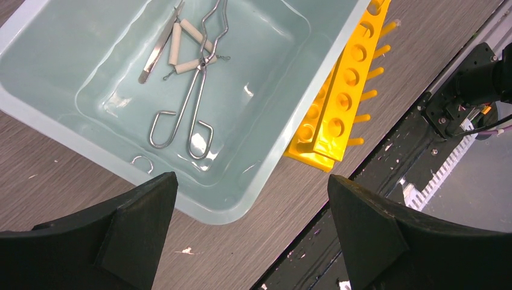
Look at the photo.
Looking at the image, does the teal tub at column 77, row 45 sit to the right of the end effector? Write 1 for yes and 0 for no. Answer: 0
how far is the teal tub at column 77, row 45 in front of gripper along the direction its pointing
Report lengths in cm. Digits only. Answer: 13.5
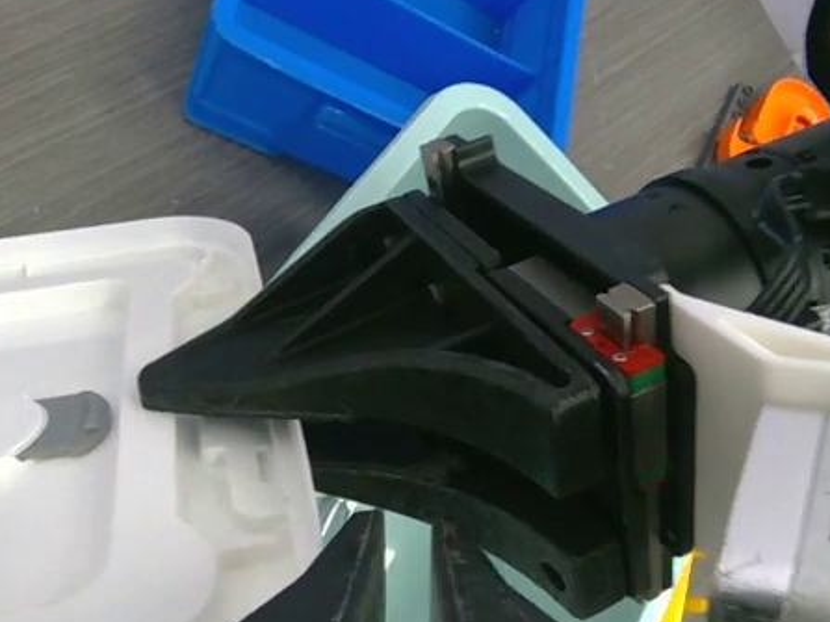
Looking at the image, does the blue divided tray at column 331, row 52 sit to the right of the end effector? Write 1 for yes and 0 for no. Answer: 0
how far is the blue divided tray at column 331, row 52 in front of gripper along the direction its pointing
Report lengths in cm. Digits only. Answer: 40.1
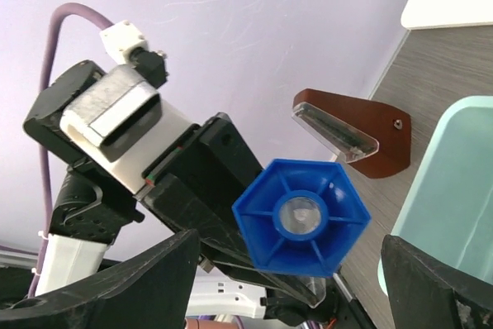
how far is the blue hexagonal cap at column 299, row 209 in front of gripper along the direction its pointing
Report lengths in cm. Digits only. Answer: 1.5
